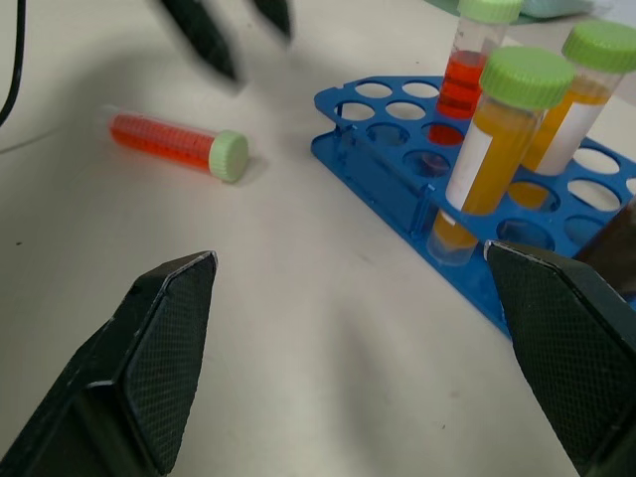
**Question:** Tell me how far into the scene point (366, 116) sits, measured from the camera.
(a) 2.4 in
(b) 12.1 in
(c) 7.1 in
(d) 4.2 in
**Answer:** b

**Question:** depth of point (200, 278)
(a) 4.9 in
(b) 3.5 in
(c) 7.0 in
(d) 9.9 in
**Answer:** b

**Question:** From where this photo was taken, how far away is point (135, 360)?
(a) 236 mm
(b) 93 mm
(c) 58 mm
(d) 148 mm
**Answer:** c

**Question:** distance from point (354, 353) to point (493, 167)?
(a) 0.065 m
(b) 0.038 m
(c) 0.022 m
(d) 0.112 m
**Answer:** d

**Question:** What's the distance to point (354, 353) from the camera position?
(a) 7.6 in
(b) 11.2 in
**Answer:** a

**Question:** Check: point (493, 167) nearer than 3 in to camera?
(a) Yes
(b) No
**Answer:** b

